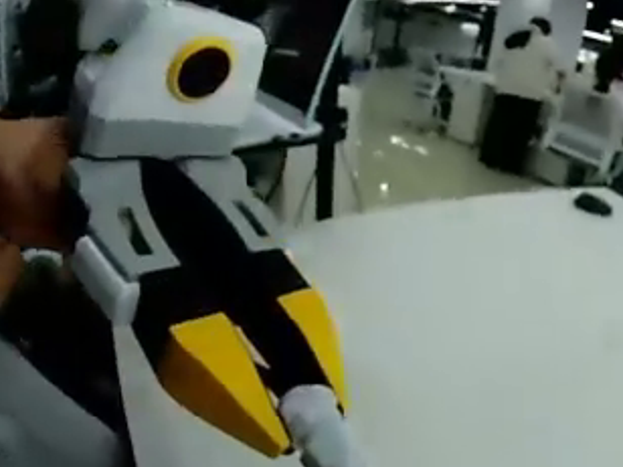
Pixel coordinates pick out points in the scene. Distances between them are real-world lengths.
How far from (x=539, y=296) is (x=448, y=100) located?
4.14m

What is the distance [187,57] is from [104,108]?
0.03m

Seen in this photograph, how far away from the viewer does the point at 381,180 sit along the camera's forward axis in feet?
9.73

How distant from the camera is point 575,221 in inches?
29.63

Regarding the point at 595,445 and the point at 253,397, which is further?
the point at 595,445

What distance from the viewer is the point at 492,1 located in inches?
198.98

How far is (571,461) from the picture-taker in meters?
0.28

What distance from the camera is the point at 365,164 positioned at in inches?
129.83

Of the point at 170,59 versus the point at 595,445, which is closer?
the point at 170,59

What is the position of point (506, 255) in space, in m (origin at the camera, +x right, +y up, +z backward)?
(0.291, -0.025, -0.600)

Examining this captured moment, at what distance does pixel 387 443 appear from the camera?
0.31 m

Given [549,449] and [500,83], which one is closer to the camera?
[549,449]

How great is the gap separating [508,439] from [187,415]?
0.928 ft

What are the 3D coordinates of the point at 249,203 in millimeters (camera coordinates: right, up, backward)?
(-24, 12, -166)

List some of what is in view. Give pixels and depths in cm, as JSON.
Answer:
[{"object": "gland", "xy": [316, 433], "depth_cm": 10.6}]

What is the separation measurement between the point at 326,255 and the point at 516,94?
322.3 centimetres

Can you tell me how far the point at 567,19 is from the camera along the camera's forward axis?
14.855ft

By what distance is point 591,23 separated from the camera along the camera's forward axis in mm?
4647
